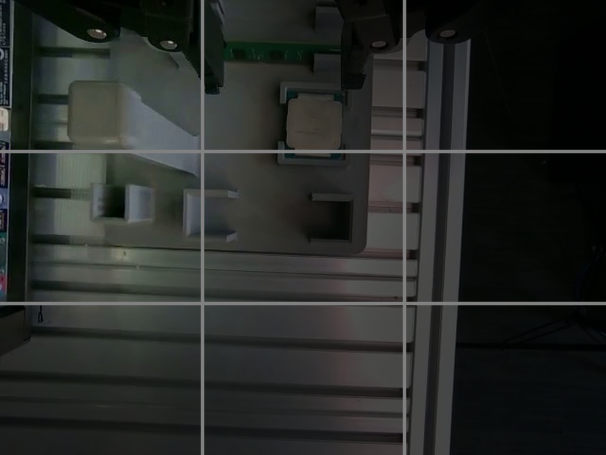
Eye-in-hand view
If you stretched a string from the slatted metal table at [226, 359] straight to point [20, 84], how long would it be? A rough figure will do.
~28 cm

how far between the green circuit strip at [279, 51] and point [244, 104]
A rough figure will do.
~5 cm

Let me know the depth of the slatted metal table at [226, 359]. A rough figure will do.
~32 cm

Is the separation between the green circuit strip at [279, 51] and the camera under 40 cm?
yes

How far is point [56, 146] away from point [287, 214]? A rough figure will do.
~21 cm

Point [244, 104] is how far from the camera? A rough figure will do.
~31 cm

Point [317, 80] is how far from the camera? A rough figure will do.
~31 cm

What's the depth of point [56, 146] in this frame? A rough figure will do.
~32 cm

